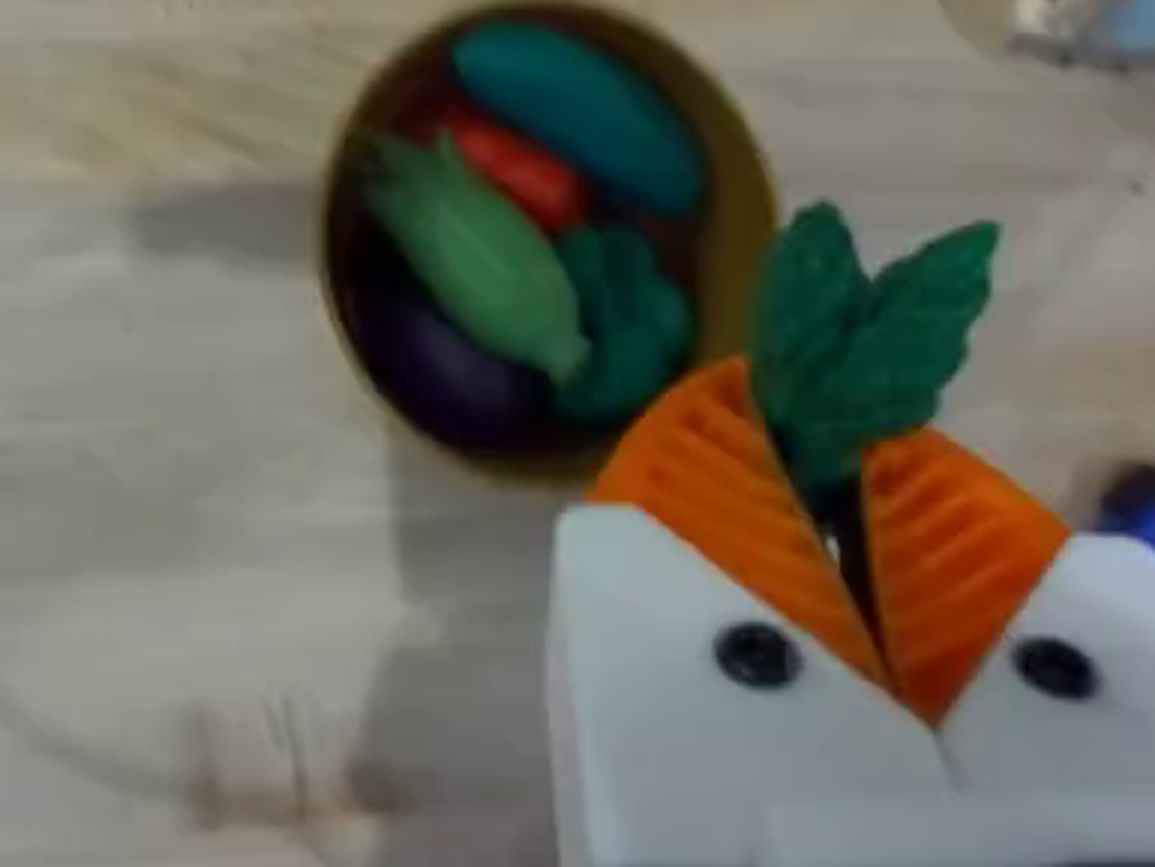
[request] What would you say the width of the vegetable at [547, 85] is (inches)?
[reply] 1.3
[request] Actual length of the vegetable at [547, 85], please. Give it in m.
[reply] 0.089
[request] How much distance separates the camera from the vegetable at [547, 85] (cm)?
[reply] 33.8
